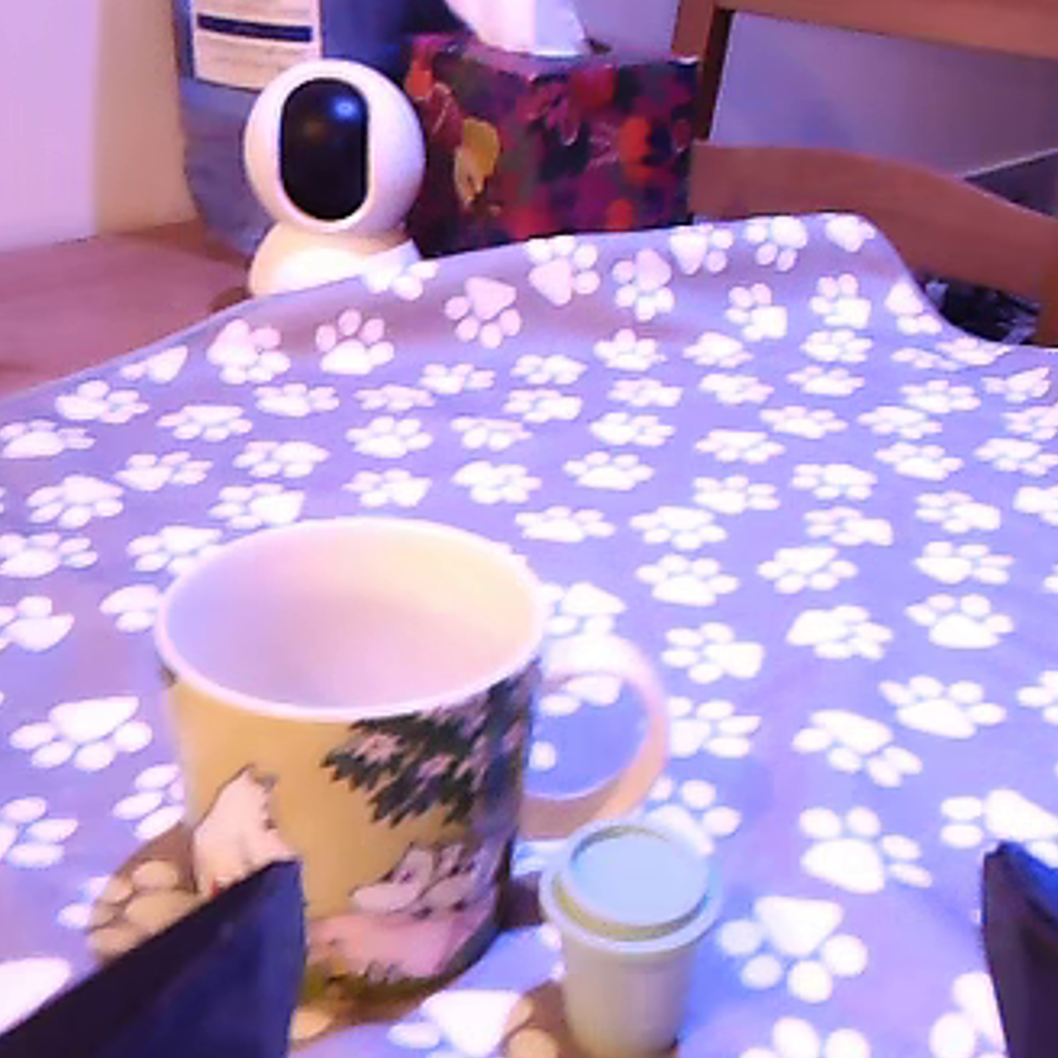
Give me the range from the camera to the paw-print cloth. [millimeters] Reply in plain English. -> That's 483 millimetres.
Can the hand, opened 200 millimetres, get around the cup @ (356, 666)? -> yes
Report the point-to-point distance between the paw-print cloth @ (959, 601) and the cup @ (356, 666). [millimeters] Reply in plain English. -> Roughly 222 millimetres in a straight line.
